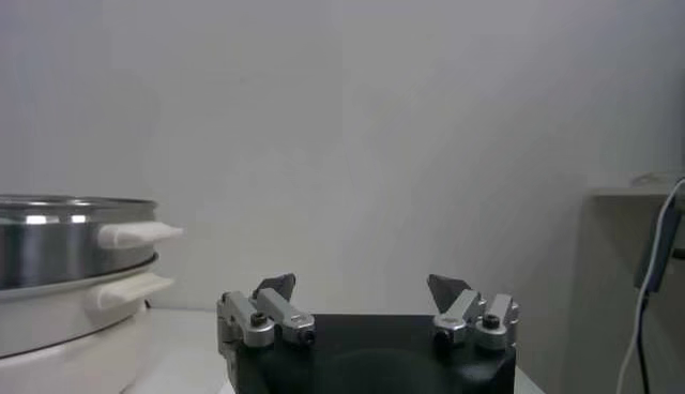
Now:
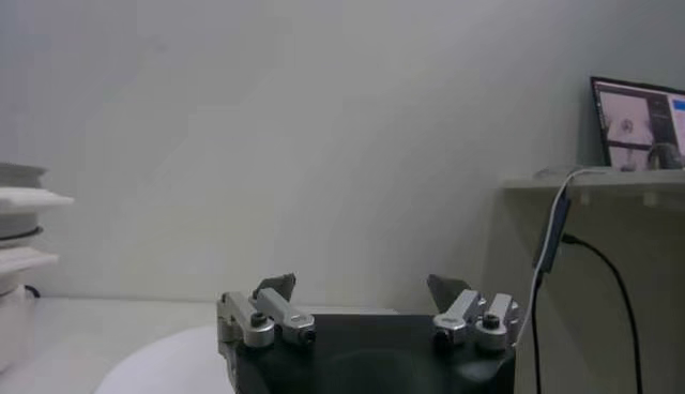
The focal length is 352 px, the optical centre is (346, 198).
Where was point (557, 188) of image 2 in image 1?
[662, 197]
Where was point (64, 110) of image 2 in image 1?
[164, 144]
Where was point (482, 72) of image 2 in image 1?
[561, 73]
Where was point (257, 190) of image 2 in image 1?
[332, 208]
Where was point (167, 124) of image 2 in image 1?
[249, 151]
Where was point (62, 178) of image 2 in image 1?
[164, 204]
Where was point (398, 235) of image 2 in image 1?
[476, 249]
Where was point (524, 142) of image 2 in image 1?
[615, 145]
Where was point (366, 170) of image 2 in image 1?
[439, 184]
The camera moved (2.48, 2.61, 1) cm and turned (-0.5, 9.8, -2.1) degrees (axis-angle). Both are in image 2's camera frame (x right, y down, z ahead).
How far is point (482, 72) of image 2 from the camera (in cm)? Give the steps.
Match in image 1: (561, 73)
Lens distortion: small
Without the rotation = (561, 73) rotated by (0.5, -9.8, 2.1) degrees = (490, 86)
Parallax in y = 86 − 72 = 14 px
Pixels from centre = 86 − 198 = -112 px
Depth = (focal length × move down − pixels from centre × move ahead) / parallax = (352 × 2.61 − (-112) × 1) / 14 = (918.72 − (-112)) / 14 = 1030.72 / 14 = 73.6 cm
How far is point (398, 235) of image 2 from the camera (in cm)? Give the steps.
Match in image 1: (476, 249)
Lens distortion: small
Without the rotation = (476, 249) rotated by (0.5, -9.8, 2.1) degrees = (409, 247)
Parallax in y = 247 − 235 = 12 px
Pixels from centre = 247 − 198 = 49 px
Depth = (focal length × move down − pixels from centre × move ahead) / parallax = (352 × 2.61 − 49 × 1) / 12 = (918.72 − 49) / 12 = 869.72 / 12 = 72.5 cm
